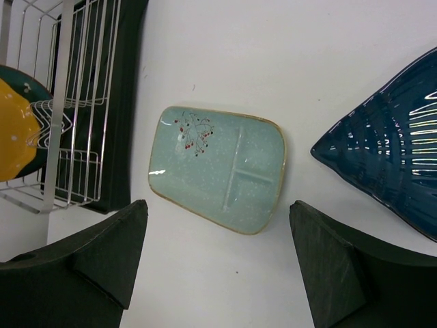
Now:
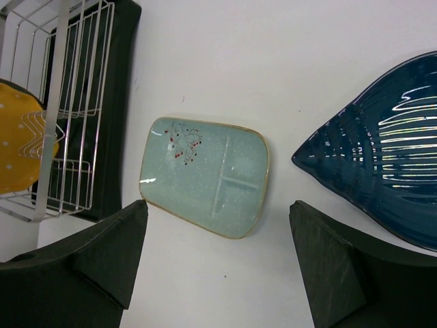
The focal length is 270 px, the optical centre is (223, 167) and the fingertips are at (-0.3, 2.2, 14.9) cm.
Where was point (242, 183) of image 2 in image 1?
[256, 177]
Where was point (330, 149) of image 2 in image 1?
[352, 142]
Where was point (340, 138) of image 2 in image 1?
[364, 129]
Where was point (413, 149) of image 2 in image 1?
out of view
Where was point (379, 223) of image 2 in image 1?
[407, 222]
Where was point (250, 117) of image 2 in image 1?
[266, 106]
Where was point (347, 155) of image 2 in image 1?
[372, 148]
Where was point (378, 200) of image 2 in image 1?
[407, 197]
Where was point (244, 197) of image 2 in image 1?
[258, 191]
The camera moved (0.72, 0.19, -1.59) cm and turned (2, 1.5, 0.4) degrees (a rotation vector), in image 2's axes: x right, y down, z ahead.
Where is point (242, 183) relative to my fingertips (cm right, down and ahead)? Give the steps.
Same point in image 1: (256, 177)
Lens distortion: small
Without the rotation = (256, 177) rotated by (-2, -1.5, -0.4) degrees = (249, 186)
Disparity in x = 249 - 242 = 7 px, too small to triangulate
Depth: about 34.1 cm
Right of the camera = (x - centre x) * depth / focal length = (242 - 223) * 34.1 / 270 = 2.4 cm
Down from the camera = (y - centre y) * depth / focal length = (183 - 167) * 34.1 / 270 = 2.0 cm
Offset = (right, down, depth) - fingertips = (2.4, 2.0, 34.1) - (-0.3, 2.2, 14.9) = (2.7, -0.2, 19.2) cm
Between the fingers? no
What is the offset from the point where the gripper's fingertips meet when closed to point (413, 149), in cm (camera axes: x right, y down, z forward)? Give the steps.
Same point in image 1: out of view, so can't triangulate
Depth: about 23.2 cm
Right of the camera: about 16.6 cm
Down from the camera: about -1.6 cm
Offset = (right, down, depth) - fingertips = (16.6, -1.6, 23.2) - (-0.3, 2.2, 14.9) = (16.9, -3.8, 8.3) cm
Between the fingers? no
